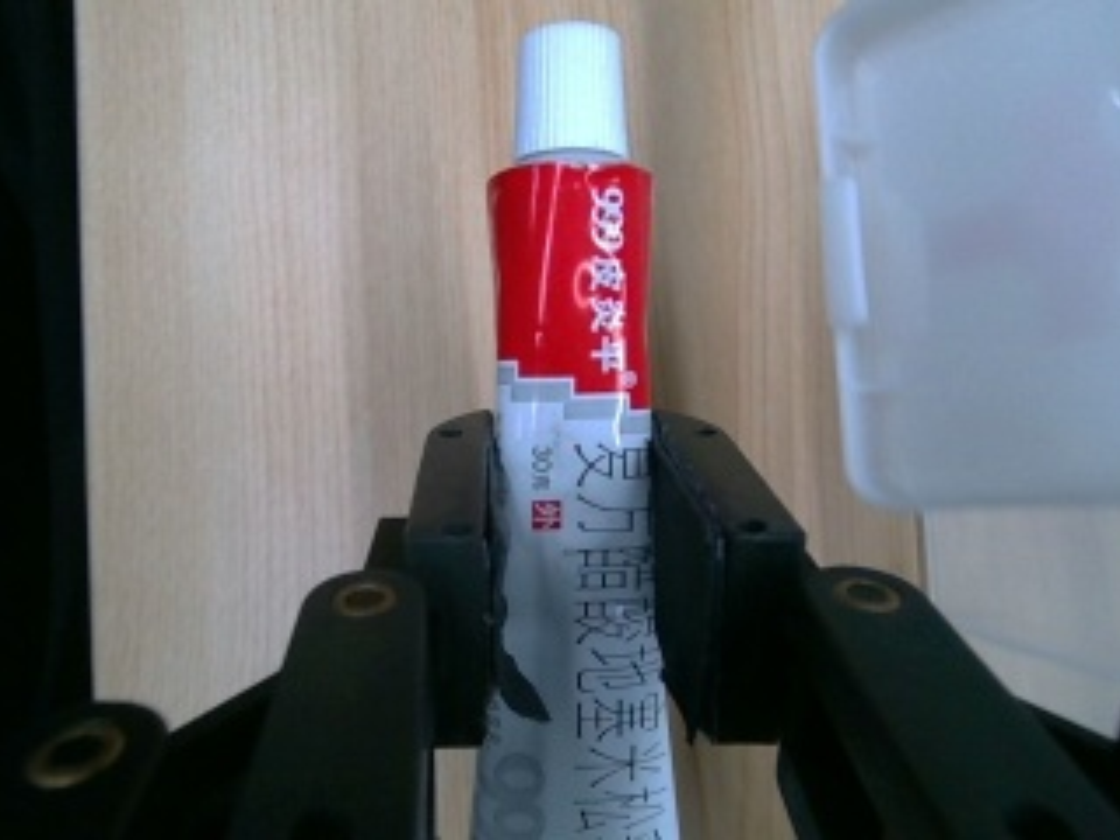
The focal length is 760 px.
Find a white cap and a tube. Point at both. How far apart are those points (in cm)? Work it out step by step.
White cap: pixel (568, 71), depth ≈ 9.5 cm
Tube: pixel (575, 778), depth ≈ 9.1 cm
Offset in the image plane ≈ 8.7 cm
Depth offset = 9.5 − 9.1 = 0.4 cm
Straight-line distance = √(offset in the image plane² + depth offset²) = √(8.7² + 0.4²) = 8.7 cm
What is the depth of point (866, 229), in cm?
10.7
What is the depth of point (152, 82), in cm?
15.9
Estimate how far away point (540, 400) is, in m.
0.094
